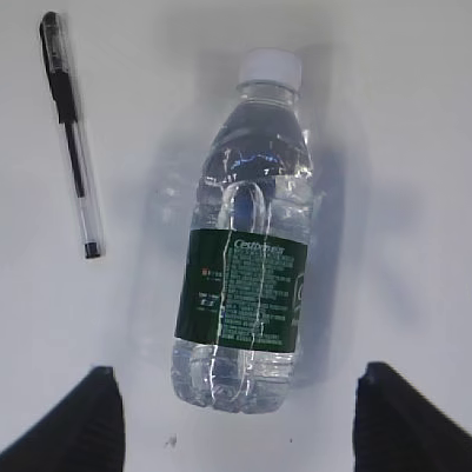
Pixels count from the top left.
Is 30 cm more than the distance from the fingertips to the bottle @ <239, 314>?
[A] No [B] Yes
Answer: B
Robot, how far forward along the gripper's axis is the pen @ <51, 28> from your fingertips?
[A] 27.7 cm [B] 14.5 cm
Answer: A
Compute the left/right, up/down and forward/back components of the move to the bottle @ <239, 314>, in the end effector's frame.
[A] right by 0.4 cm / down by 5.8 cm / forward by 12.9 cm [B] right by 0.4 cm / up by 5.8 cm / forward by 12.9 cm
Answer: A
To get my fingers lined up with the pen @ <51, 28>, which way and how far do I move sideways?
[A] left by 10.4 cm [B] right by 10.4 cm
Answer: A
